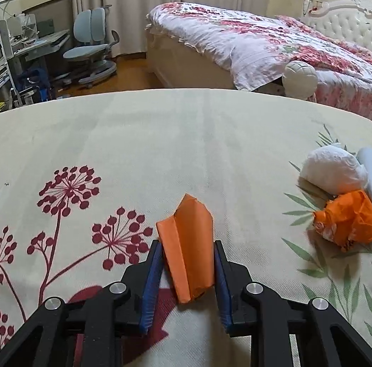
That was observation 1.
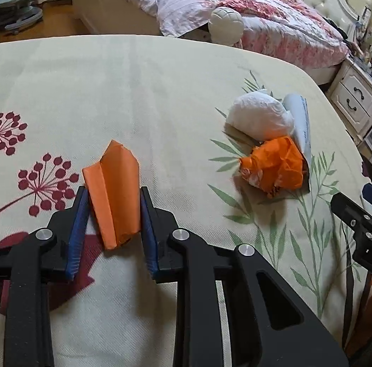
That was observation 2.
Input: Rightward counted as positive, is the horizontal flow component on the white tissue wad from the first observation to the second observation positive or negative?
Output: Negative.
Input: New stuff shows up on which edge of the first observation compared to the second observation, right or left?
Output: Left.
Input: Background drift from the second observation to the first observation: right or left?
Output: Right.
